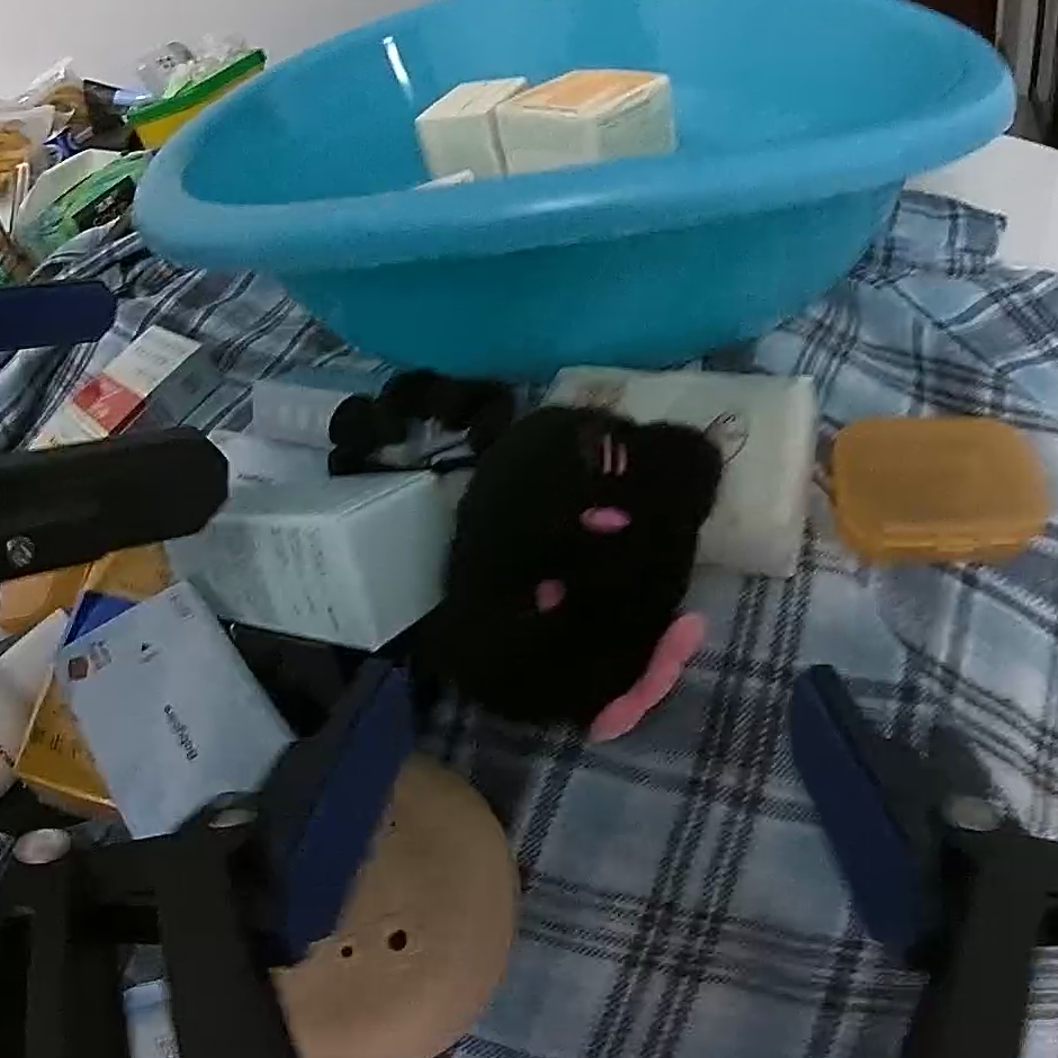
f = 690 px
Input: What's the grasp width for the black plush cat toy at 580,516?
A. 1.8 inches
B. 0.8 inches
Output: A.
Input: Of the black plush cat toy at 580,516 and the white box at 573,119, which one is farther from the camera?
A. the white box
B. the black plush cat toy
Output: A.
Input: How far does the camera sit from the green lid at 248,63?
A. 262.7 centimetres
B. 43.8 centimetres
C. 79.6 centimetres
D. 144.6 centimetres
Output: B.
